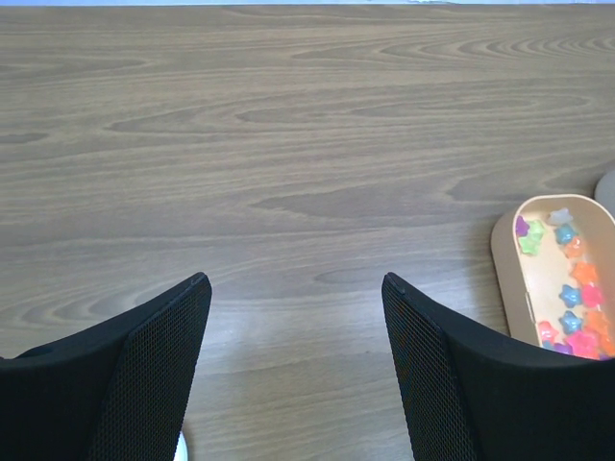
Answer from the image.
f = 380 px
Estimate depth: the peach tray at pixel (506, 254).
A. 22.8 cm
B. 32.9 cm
B.
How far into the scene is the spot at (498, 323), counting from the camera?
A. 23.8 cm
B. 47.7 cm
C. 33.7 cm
C.
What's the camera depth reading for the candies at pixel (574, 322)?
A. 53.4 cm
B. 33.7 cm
B.
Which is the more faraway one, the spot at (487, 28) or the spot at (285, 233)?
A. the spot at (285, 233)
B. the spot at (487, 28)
B.
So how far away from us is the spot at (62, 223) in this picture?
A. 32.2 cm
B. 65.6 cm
A.
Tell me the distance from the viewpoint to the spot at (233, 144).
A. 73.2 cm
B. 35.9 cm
B.
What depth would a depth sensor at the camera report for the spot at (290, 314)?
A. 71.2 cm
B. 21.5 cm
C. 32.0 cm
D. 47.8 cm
C.
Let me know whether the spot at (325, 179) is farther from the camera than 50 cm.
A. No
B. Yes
A.
